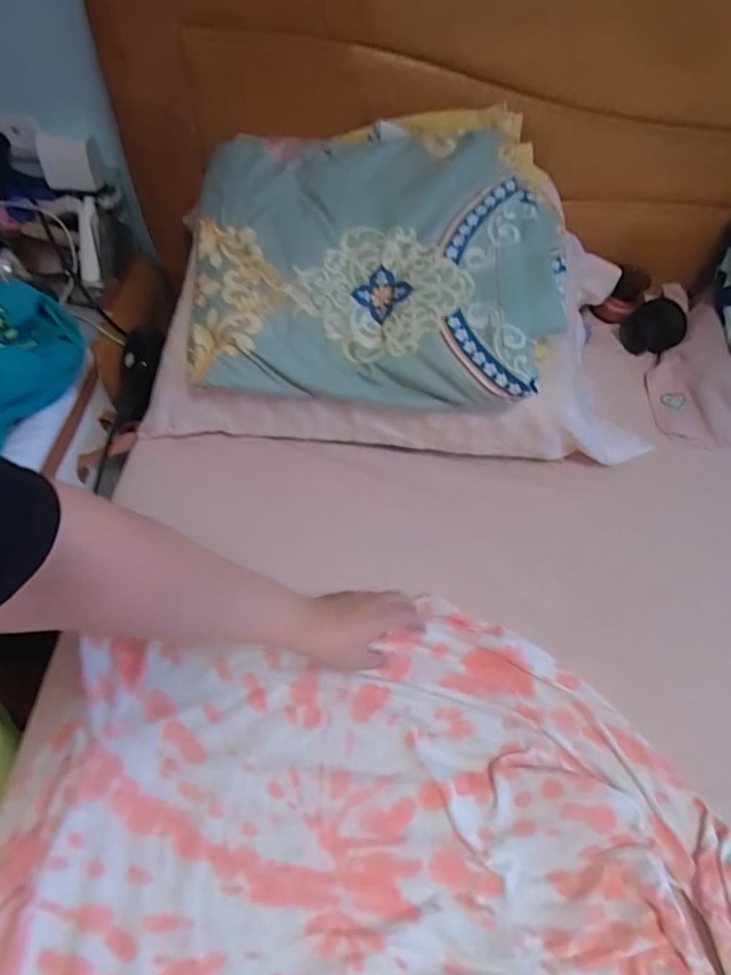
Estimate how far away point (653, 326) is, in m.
0.885
